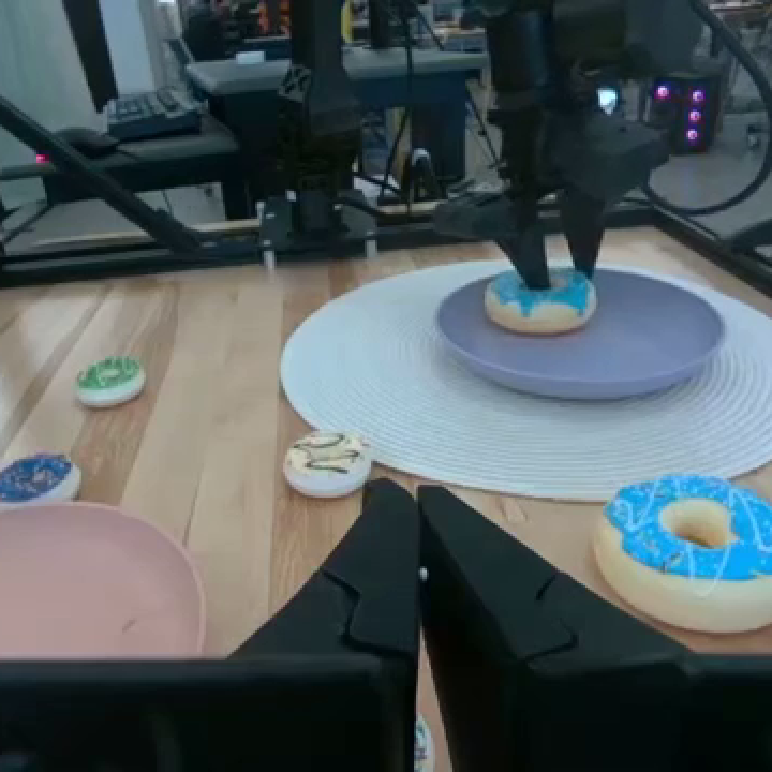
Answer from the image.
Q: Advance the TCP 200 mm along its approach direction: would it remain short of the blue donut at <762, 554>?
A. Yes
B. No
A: B
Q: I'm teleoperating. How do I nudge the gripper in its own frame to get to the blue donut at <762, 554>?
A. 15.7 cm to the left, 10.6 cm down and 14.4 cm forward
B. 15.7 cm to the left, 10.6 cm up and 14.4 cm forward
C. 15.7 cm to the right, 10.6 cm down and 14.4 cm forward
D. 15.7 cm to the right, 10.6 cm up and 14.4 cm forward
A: C
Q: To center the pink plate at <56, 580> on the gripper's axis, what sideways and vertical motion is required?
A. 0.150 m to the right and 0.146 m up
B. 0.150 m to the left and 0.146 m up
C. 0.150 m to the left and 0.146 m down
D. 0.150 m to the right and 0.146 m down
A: C
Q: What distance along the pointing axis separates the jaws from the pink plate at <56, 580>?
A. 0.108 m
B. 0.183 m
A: B
